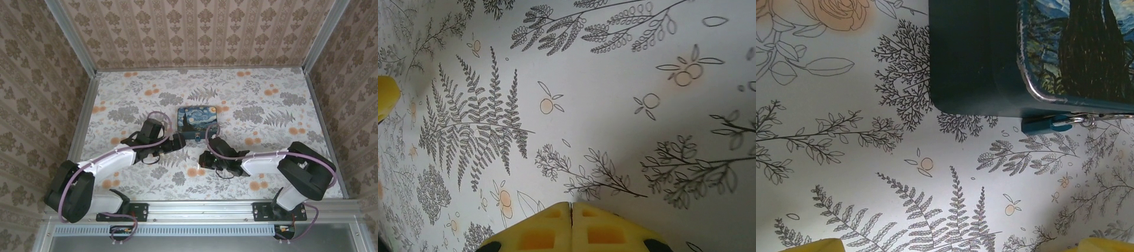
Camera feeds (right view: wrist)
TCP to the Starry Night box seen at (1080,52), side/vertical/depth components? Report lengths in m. 0.042 right; 0.066 up; 0.036 forward
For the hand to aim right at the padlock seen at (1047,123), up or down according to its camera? up
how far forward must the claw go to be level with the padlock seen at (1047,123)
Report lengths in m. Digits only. 0.088
